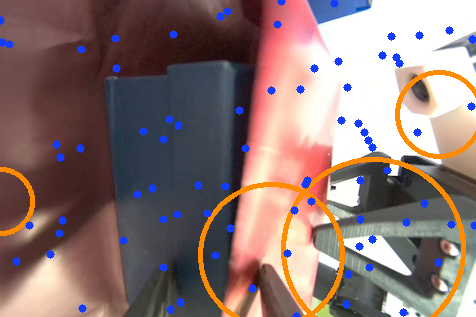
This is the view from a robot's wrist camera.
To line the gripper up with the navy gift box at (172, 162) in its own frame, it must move 44 mm up.
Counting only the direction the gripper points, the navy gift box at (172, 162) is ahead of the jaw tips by 17 mm.
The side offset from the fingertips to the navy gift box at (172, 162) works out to 13 mm left.
